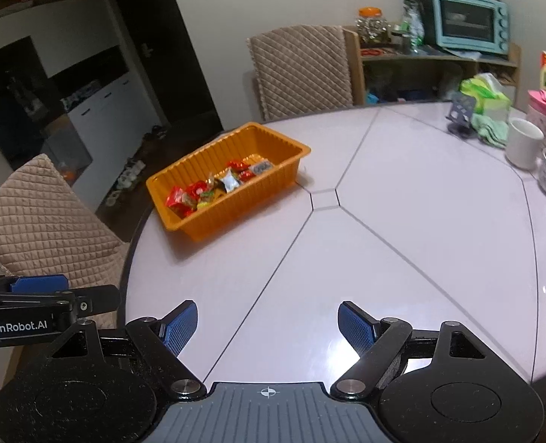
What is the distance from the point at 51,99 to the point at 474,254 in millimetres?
2633

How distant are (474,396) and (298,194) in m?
0.47

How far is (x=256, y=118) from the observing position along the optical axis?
63.09 inches

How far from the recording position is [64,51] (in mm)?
1589

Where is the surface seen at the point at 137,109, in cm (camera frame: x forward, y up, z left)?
(268.6, 126.5, 148.4)

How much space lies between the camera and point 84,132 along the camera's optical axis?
1.91m

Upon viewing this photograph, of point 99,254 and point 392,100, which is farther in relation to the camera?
point 392,100

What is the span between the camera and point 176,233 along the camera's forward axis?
1.656 ft

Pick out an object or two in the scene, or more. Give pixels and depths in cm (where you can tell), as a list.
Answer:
- orange ribbed plastic tray (201,158): 58.3 cm
- white mug (525,143)
- round pale table (400,241): 37.8 cm

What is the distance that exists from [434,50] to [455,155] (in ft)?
2.93

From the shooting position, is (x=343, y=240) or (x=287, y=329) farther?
(x=343, y=240)

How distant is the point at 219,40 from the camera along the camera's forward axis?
1259 millimetres

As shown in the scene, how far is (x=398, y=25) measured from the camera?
3.611ft

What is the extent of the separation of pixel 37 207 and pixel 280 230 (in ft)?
2.83

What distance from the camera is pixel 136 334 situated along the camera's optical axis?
3.00 inches

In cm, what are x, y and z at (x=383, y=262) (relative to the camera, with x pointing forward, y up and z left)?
(36.1, -5.5, -15.1)

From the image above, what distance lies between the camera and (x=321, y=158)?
0.57m

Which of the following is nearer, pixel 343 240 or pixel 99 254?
pixel 343 240
